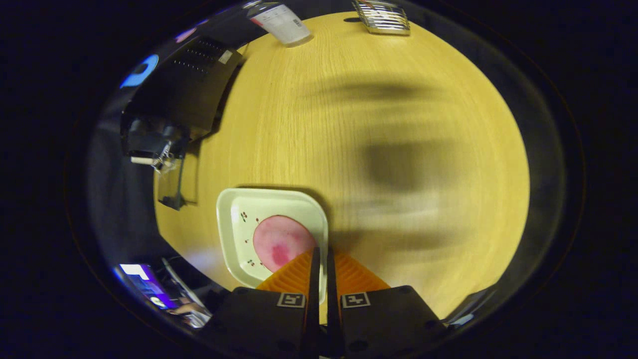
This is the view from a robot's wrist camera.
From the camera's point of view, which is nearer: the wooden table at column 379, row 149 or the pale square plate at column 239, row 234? wooden table
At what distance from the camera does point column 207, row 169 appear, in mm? 228
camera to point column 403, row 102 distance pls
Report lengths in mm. 114
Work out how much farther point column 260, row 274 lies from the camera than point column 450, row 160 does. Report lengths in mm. 65
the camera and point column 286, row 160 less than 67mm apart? nope
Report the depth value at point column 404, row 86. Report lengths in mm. 111
